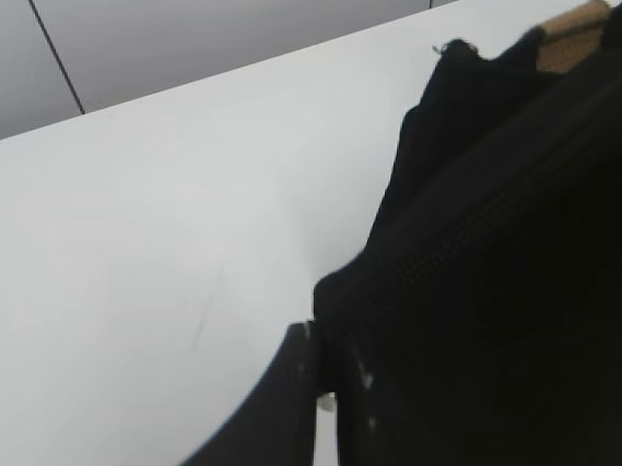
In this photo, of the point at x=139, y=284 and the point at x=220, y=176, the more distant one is the point at x=220, y=176.
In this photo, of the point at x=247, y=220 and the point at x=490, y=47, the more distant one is the point at x=490, y=47.
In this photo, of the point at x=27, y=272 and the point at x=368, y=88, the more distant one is the point at x=368, y=88.
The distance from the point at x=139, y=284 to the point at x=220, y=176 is 10.6 centimeters.
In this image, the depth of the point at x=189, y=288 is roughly 34.6 centimeters.
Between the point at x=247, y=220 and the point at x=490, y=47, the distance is 29.4 centimeters.
